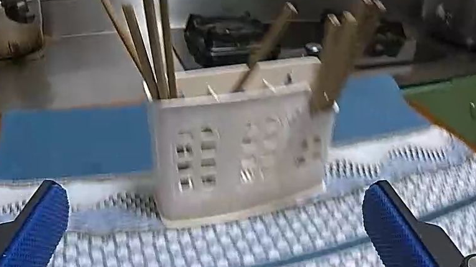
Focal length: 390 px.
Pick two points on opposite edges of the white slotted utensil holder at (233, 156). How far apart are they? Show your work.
Real size ≈ 15.8 cm
Edges: (235, 66), (253, 213)
Apparent size = √((253 - 235)² + (213 - 66)²) = 148 px
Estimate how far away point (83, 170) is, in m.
0.45
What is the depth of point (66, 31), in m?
1.09
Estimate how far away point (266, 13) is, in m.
1.24
